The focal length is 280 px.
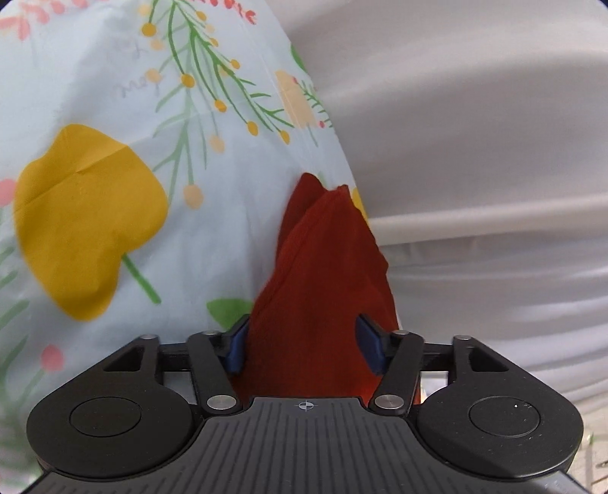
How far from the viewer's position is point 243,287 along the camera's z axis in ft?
0.53

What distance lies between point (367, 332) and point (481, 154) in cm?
31.3

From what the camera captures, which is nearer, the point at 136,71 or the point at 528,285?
the point at 136,71

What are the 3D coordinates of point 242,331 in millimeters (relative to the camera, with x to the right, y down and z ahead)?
(-28, 36, 121)

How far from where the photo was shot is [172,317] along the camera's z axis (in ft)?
0.39

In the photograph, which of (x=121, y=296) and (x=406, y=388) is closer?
(x=406, y=388)

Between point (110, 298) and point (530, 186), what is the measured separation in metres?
0.45

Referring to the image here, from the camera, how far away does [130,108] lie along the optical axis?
0.350ft

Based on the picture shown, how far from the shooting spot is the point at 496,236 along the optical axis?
1.205 ft

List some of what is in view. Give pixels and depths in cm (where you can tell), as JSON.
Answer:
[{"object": "floral sheet", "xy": [114, 152], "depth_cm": 9.9}, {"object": "red garment", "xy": [323, 289]}]

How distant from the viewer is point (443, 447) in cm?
4.3

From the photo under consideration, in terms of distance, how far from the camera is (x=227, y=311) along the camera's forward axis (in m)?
0.15

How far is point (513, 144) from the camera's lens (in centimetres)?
27.5

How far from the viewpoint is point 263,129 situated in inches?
8.12

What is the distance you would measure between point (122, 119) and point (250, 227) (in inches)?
4.01

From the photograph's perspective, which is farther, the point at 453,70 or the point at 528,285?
the point at 528,285

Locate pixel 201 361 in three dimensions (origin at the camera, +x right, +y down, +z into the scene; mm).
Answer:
(-32, 34, 79)

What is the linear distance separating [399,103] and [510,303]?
405 mm
